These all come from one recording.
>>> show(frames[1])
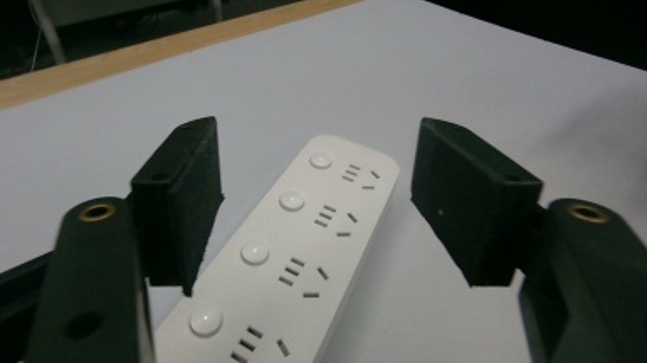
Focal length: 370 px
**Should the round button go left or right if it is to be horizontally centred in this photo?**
Right.

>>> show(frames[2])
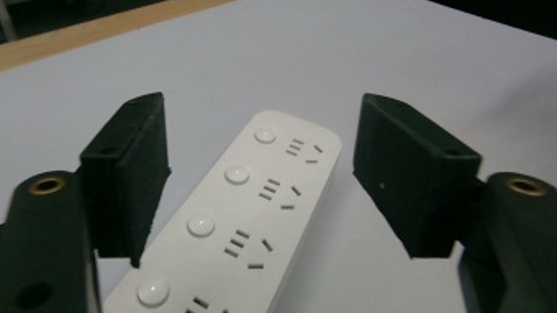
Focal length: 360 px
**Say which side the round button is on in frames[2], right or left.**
Left.

